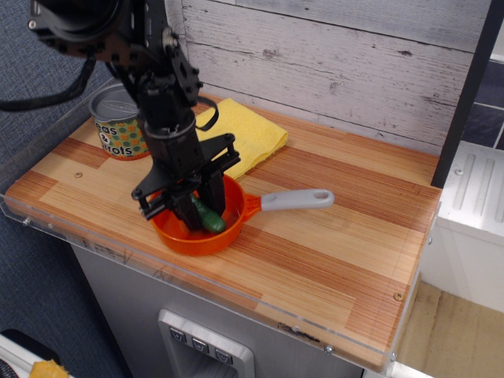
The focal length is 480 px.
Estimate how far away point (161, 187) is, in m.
0.39
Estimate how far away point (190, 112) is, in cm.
37.6
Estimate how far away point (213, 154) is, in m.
0.41
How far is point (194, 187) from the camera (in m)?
0.42
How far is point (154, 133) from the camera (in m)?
0.36
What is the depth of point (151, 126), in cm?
36.3
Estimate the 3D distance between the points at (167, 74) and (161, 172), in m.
0.09
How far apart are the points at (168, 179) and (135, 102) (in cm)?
6.8
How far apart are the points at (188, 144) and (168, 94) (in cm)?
5.1
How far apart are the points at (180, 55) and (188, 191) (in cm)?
12.4
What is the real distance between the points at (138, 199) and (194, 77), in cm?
10.6
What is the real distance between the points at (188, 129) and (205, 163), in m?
0.05
